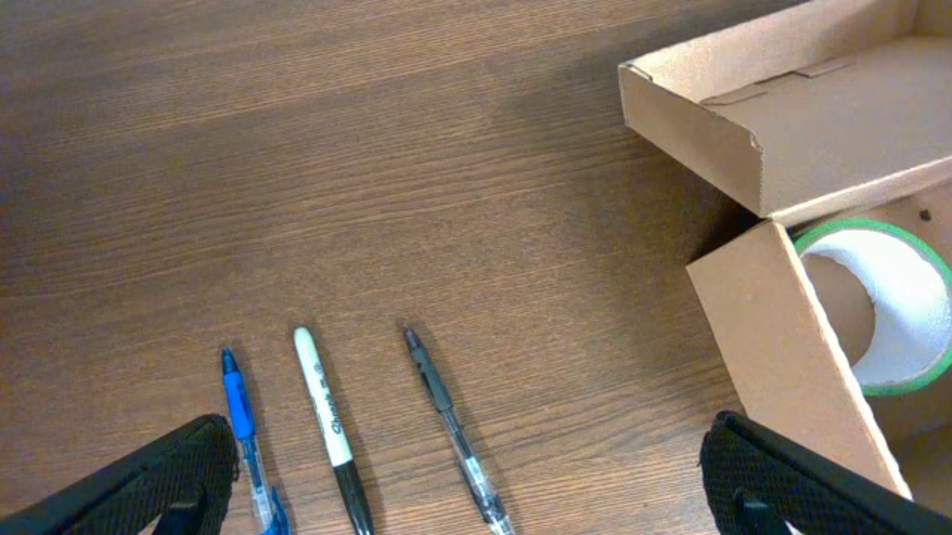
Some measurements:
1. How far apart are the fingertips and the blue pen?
9.9 inches
